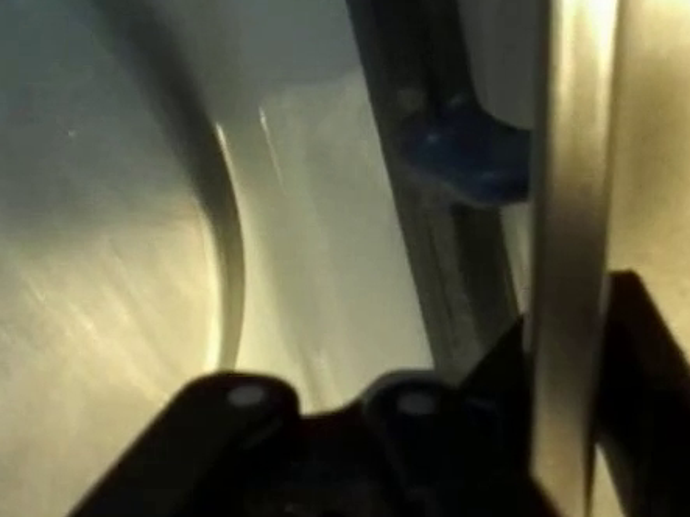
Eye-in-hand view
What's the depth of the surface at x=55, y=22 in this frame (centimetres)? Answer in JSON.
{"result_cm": 17.6}
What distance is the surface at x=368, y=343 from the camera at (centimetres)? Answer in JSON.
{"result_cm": 23.1}
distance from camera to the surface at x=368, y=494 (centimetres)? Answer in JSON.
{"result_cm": 11.1}
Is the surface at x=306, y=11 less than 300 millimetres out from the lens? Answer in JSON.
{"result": true}
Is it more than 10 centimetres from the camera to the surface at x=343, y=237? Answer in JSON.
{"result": true}
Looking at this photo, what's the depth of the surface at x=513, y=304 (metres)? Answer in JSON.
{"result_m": 0.227}
